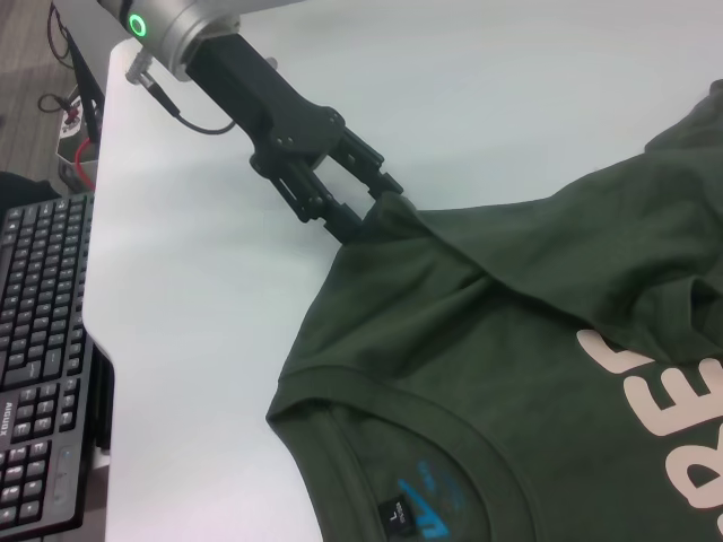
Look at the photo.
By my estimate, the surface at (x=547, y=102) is 551 mm from the camera.
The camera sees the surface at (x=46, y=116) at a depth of 2090 mm.
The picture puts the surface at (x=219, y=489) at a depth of 352 mm.
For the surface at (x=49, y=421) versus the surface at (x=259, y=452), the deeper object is the surface at (x=49, y=421).
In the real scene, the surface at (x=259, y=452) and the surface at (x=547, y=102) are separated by 359 mm, point to point.
